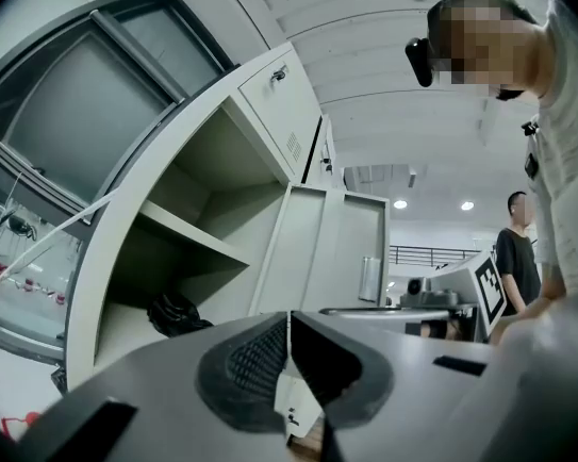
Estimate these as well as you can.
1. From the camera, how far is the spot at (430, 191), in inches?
148.0
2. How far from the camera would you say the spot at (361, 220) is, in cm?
35.0
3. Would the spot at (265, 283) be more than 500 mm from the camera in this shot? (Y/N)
N
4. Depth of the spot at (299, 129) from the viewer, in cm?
43.1
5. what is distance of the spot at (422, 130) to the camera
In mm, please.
1190
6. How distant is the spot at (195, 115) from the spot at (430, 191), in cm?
565.8
